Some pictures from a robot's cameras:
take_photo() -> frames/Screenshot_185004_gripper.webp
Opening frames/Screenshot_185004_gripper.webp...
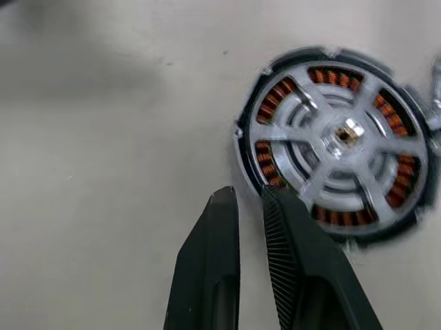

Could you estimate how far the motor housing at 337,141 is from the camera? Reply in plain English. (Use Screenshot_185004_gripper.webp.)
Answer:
Looking through the camera, the motor housing at 337,141 is about 12 cm away.
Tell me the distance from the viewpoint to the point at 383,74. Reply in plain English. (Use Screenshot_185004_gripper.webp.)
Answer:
From the look of it, the point at 383,74 is 13 cm from the camera.
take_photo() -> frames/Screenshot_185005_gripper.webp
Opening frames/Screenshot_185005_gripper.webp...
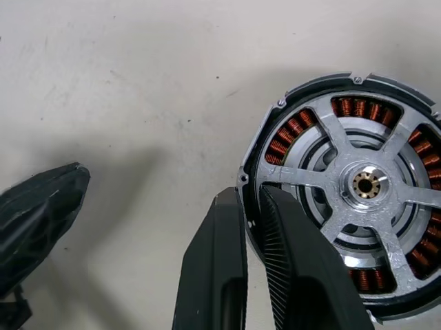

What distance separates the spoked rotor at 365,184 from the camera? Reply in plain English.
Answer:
Along the camera's viewing axis, the spoked rotor at 365,184 is 10 cm out.
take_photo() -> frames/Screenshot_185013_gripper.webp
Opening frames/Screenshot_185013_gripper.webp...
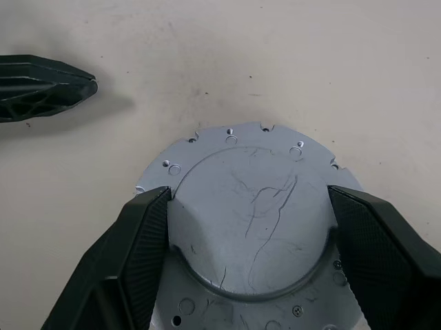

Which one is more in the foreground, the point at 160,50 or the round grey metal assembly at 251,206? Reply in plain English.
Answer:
Of the point at 160,50 and the round grey metal assembly at 251,206, the one in front from the camera's view is the round grey metal assembly at 251,206.
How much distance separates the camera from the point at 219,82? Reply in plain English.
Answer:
From the viewpoint of this photo, the point at 219,82 is 17 cm away.
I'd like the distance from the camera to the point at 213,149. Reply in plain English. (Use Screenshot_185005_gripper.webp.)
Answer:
The camera sees the point at 213,149 at a depth of 16 cm.
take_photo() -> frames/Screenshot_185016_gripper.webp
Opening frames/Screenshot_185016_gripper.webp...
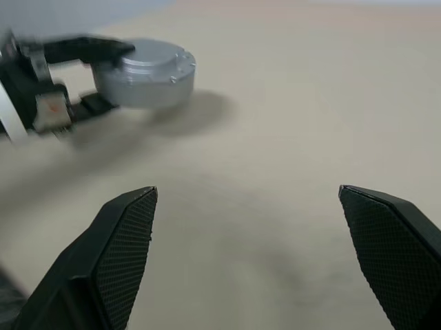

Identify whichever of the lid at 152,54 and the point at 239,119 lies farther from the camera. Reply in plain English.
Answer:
Between the lid at 152,54 and the point at 239,119, the greater distance from the camera belongs to the point at 239,119.
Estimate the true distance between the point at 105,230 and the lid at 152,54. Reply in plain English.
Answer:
The real-world distance between the point at 105,230 and the lid at 152,54 is approximately 20 cm.
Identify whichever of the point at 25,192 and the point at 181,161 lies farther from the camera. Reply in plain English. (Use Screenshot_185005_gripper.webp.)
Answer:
Out of the point at 25,192 and the point at 181,161, the one further from the camera is the point at 181,161.
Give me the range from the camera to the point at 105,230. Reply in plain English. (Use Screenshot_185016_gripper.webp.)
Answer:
The point at 105,230 has a depth from the camera of 7 cm.
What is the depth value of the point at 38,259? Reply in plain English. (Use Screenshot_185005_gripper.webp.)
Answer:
The depth of the point at 38,259 is 12 cm.
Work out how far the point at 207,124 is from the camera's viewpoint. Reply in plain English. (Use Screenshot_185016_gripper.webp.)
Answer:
From where the picture was taken, the point at 207,124 is about 27 cm away.
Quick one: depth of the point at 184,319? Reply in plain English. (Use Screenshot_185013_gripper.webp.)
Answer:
The z-distance from the camera to the point at 184,319 is 8 cm.
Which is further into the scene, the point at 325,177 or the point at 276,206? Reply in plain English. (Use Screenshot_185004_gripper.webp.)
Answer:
Given the point at 325,177 and the point at 276,206, the farther one from the lens is the point at 325,177.
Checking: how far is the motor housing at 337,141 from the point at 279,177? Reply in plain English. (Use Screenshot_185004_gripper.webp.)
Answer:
Going straight from the motor housing at 337,141 to the point at 279,177 covers 3 cm.
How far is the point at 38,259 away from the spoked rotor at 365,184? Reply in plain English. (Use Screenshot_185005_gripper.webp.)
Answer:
The direct distance between the point at 38,259 and the spoked rotor at 365,184 works out to 14 cm.
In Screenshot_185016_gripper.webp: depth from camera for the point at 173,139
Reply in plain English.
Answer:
From the lens, the point at 173,139 is about 26 cm away.
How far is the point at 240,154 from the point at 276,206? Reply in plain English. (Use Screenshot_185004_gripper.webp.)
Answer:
A straight line from the point at 240,154 to the point at 276,206 would be 5 cm long.
